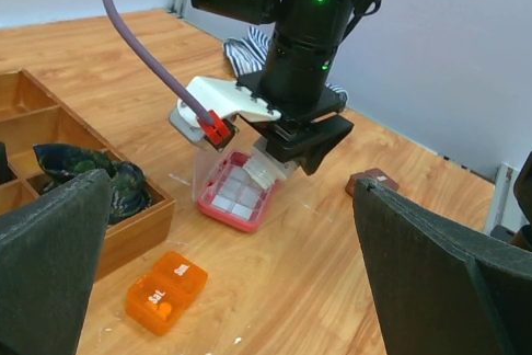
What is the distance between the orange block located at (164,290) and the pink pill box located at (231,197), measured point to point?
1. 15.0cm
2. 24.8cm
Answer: 1. 15.0cm
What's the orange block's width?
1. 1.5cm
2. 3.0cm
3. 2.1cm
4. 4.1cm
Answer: 4. 4.1cm
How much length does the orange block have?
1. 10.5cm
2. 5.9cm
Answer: 2. 5.9cm
